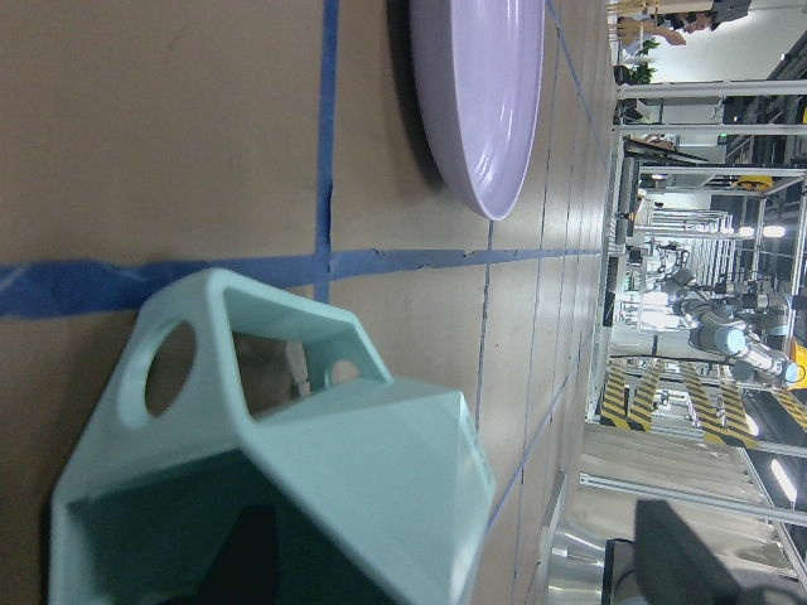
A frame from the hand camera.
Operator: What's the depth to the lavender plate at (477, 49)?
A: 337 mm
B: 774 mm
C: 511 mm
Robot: A
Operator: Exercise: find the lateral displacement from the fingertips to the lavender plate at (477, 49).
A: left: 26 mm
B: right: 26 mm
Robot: B
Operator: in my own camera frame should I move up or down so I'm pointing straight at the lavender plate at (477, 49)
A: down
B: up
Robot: B
